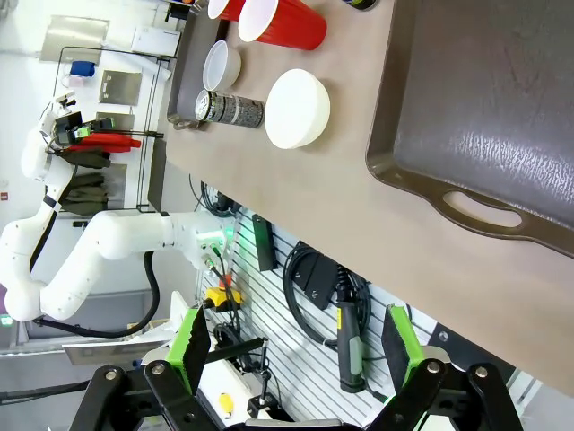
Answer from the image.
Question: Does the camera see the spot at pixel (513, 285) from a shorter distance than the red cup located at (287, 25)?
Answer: Yes.

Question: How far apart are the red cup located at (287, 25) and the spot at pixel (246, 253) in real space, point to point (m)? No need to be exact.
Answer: 0.63

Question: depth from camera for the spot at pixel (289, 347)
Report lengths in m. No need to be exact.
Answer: 0.76

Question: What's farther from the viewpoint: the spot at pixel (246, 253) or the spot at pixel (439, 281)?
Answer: spot at pixel (246, 253)

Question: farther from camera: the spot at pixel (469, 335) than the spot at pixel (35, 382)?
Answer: No.

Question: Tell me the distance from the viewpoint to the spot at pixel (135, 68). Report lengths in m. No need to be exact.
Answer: 3.11

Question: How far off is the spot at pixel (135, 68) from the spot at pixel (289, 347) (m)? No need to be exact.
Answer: 3.56

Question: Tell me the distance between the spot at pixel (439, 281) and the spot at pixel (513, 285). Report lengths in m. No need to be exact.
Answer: 0.08

